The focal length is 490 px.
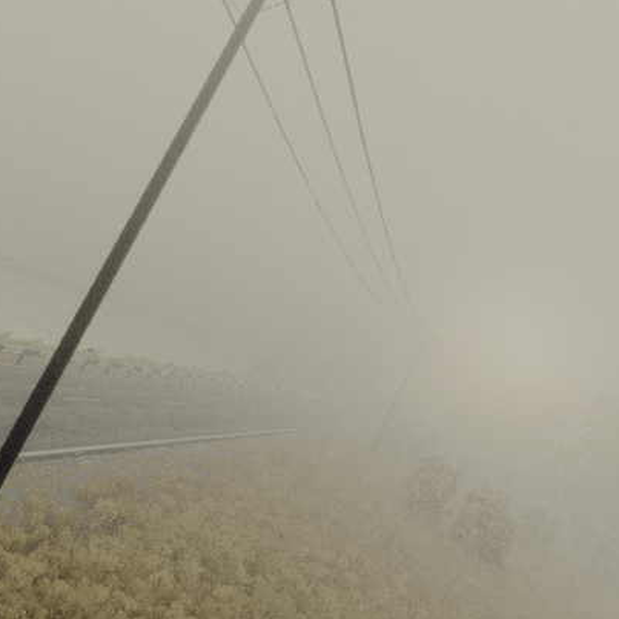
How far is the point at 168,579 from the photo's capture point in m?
12.0

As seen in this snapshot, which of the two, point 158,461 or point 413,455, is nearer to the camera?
point 158,461

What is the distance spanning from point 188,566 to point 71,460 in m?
5.79

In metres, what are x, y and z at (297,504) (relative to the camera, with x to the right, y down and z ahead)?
(-0.55, 8.53, 22.63)

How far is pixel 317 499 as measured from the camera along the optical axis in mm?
24027

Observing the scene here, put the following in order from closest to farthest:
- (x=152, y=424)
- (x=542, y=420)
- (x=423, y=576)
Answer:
1. (x=423, y=576)
2. (x=152, y=424)
3. (x=542, y=420)

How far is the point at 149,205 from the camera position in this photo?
791 centimetres

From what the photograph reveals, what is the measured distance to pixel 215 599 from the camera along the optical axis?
41.6 ft

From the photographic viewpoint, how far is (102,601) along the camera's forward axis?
35.0 feet

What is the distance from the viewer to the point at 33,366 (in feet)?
78.4

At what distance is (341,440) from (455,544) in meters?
14.9

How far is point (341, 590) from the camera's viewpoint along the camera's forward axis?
16.9 metres

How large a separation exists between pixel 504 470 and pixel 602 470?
2656cm

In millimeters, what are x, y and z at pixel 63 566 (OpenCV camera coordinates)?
(-5322, 5493, 11167)

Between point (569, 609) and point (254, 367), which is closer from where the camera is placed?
point (569, 609)

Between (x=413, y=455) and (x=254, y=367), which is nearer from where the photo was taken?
(x=413, y=455)

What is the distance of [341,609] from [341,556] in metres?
3.67

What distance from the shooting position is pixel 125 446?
1921cm

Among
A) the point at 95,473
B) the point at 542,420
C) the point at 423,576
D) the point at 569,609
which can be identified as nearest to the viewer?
the point at 95,473
